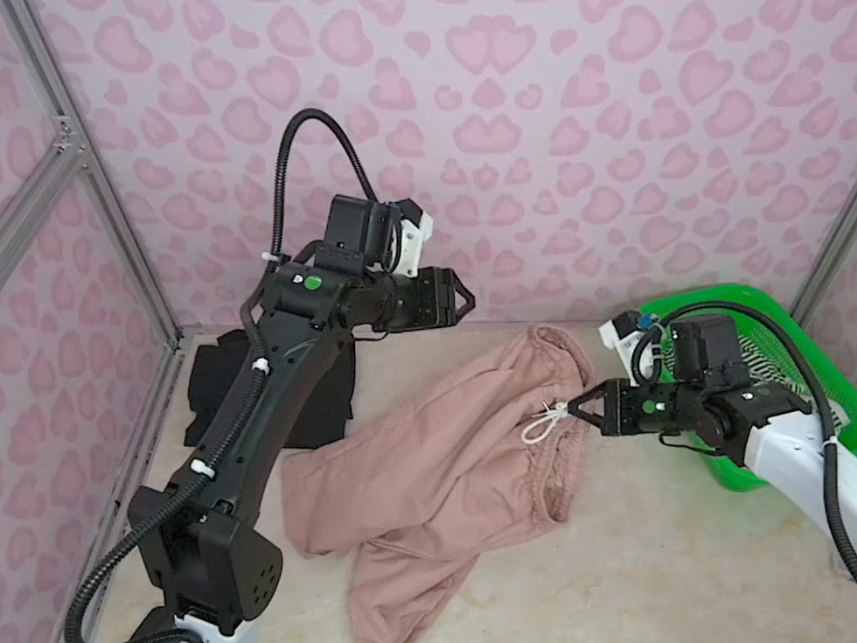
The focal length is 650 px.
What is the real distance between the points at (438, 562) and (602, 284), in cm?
60.2
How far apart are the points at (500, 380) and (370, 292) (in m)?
0.281
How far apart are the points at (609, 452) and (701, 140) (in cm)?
49.9
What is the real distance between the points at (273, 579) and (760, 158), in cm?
93.2
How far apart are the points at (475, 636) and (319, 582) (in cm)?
23.1
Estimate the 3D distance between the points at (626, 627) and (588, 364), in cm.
35.8
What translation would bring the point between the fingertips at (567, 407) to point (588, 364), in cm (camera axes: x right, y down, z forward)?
2.8, -5.5, 0.3
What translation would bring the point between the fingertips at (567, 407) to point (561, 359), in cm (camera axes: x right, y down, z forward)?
-0.1, -6.3, 3.9
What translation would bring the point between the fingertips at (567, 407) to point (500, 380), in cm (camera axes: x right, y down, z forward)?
-8.2, -3.4, 5.8
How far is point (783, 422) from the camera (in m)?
0.595
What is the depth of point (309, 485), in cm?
98.3
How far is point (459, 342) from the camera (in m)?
1.213
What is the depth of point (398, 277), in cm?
70.9
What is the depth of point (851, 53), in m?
0.888
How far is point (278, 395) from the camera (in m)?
0.542
